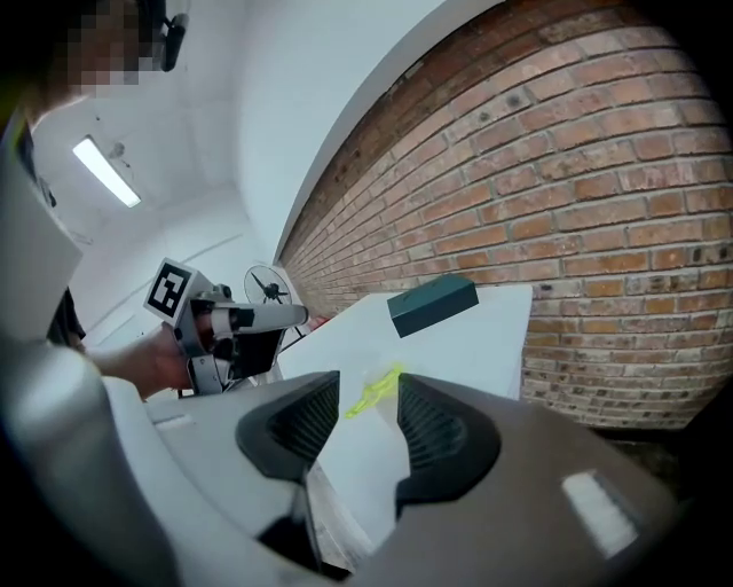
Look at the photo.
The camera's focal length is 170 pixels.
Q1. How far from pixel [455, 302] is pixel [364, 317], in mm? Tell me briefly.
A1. The distance from pixel [364, 317] to pixel [455, 302] is 392 mm.

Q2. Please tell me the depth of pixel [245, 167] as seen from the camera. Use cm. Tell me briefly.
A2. Relative to the camera, pixel [245, 167] sits at a depth of 139.0 cm.

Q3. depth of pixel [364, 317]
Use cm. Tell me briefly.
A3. Pixel [364, 317] sits 71.9 cm from the camera.

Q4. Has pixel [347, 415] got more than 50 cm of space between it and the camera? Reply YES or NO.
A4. NO

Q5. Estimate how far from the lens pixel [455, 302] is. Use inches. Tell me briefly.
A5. Seen from the camera, pixel [455, 302] lies at a depth of 16.7 in.

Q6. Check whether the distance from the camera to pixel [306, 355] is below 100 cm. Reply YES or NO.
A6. YES

